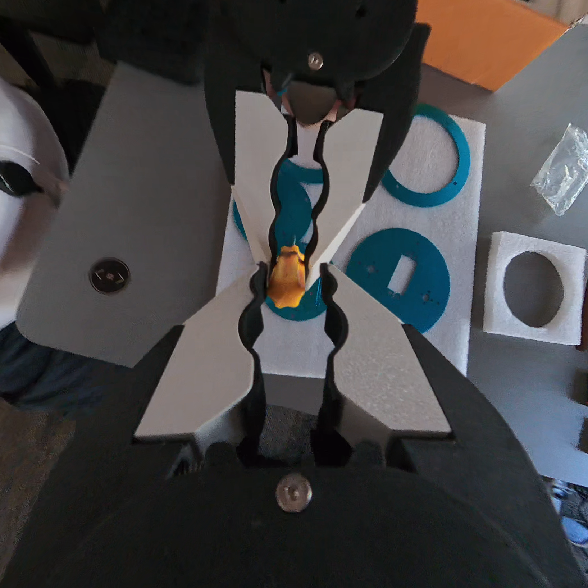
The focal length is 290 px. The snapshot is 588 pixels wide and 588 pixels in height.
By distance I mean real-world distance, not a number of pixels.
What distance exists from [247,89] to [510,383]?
0.390 m

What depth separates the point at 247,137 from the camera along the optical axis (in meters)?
0.136

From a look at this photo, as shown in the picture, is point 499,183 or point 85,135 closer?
point 499,183

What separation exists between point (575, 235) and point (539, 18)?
237 millimetres

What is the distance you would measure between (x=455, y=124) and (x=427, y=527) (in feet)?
1.319

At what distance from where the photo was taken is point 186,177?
291mm

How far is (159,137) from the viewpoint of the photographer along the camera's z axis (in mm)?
289

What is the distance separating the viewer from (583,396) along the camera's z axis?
0.343 m

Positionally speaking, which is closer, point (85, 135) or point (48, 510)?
point (48, 510)

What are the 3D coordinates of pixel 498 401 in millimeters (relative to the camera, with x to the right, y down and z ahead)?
(233, 123, 327)

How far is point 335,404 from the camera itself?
0.072 metres

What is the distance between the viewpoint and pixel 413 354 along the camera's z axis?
0.083 m

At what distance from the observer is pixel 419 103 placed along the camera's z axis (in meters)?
0.324

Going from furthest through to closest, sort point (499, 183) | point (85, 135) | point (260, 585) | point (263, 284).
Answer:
point (85, 135)
point (499, 183)
point (263, 284)
point (260, 585)

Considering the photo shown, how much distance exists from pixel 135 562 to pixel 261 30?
0.529 feet

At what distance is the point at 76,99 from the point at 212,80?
0.443m

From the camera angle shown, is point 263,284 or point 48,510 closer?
point 48,510

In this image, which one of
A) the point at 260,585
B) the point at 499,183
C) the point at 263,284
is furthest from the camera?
the point at 499,183

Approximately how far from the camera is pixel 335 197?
14.7 cm

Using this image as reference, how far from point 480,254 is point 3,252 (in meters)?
0.500

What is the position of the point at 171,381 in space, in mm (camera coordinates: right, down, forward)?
(-32, 23, 76)

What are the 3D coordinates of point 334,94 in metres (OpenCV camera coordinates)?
(0.021, -0.100, 0.144)

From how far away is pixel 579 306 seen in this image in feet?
1.091
